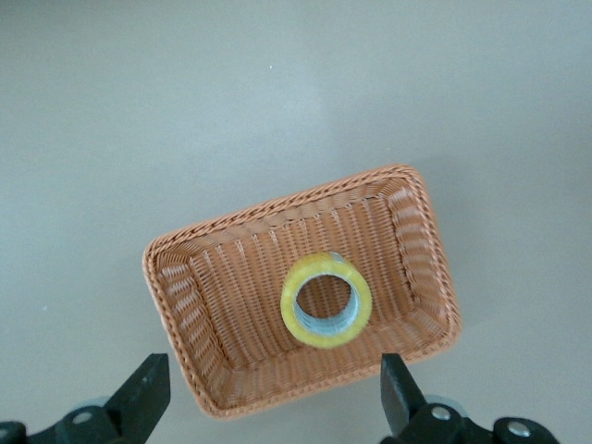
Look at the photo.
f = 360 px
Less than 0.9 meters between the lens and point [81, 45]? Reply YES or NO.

YES

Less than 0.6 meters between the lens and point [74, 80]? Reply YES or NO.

YES

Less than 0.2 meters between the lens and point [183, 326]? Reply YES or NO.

NO

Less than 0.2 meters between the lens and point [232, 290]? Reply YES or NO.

NO

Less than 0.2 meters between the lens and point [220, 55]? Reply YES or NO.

NO

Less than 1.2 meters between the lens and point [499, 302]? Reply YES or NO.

YES

